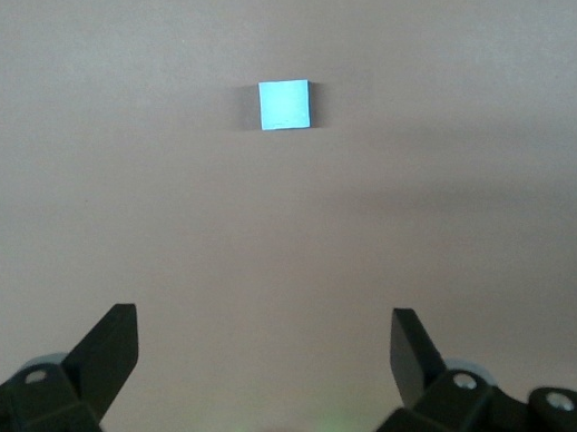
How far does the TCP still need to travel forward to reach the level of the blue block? Something like 387 mm.
